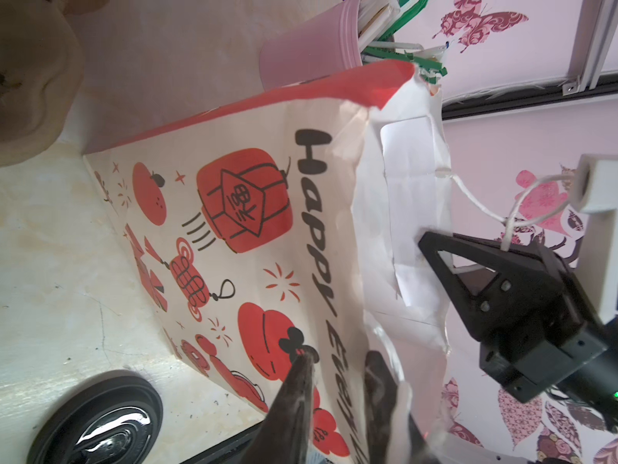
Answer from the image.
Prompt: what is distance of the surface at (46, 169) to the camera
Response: 8.9 in

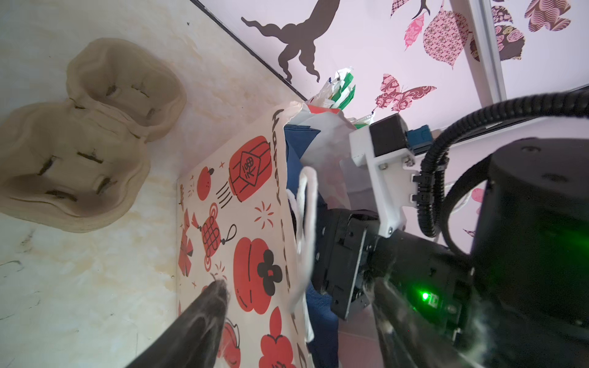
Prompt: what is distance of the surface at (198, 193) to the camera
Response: 9.4 in

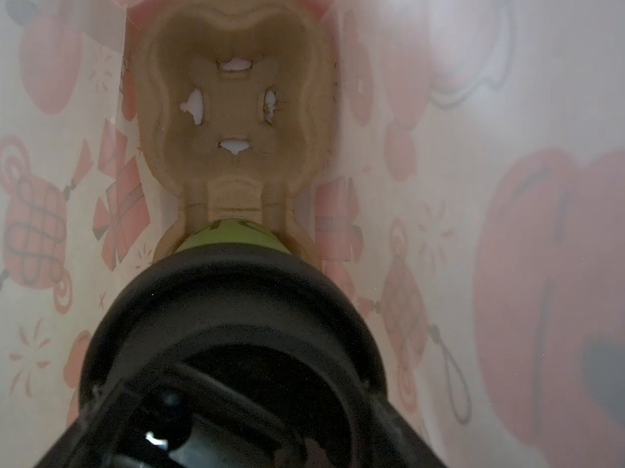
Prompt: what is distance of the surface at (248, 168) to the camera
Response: 7.1 in

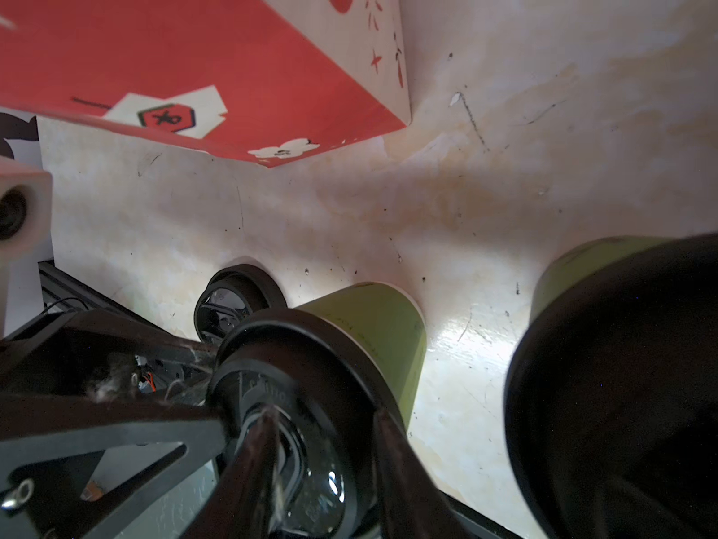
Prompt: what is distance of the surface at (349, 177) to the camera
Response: 8.1 in

